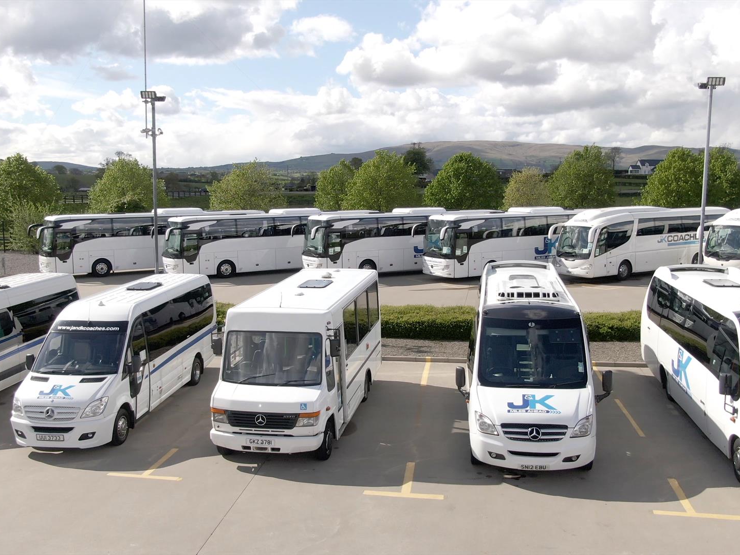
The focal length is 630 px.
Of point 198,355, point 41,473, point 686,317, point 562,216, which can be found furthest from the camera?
point 562,216

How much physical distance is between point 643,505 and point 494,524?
212 centimetres

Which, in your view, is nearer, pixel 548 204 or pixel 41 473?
pixel 41 473

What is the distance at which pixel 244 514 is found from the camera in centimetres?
823

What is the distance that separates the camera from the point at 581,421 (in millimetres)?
8638

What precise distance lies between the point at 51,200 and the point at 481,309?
52908 mm

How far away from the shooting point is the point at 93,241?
32.1 m

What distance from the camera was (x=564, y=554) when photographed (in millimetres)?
7131

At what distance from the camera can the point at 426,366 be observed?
1531 centimetres

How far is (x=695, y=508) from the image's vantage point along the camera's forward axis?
8208 millimetres

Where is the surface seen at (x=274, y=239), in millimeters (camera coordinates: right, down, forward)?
(-4820, -1912, 32042)

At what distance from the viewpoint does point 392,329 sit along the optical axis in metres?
17.8

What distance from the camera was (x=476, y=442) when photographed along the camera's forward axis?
29.3ft

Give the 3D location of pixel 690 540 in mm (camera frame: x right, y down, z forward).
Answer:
(3795, 3118, 7404)

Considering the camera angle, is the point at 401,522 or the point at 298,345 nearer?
the point at 401,522

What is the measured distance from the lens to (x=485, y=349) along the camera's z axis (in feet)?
31.9

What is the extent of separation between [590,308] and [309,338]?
15.1 meters

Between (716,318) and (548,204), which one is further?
(548,204)

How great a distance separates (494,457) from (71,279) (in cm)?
1168

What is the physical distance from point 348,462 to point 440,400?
3490mm

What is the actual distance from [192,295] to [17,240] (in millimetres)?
34732

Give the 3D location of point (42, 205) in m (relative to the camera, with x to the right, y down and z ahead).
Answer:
(-25.23, -5.57, 49.13)

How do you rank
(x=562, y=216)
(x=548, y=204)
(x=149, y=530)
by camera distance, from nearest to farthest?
(x=149, y=530), (x=562, y=216), (x=548, y=204)
